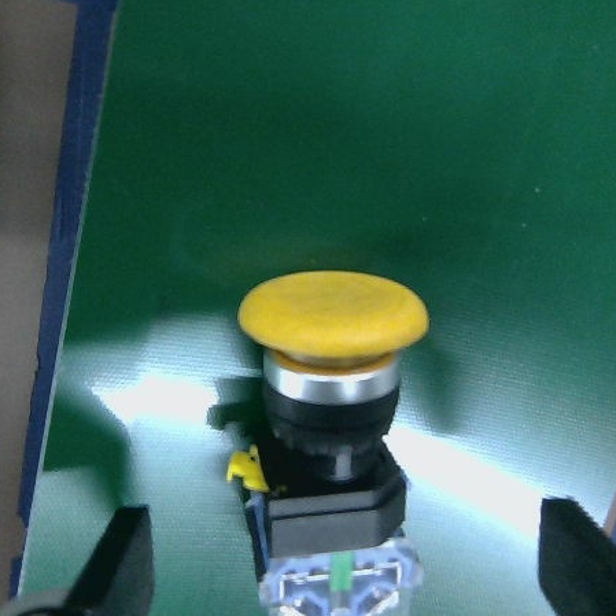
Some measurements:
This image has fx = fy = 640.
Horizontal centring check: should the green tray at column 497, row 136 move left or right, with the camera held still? left
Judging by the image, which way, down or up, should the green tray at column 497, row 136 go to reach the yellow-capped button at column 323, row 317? down
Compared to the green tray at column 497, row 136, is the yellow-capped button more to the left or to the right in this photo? left
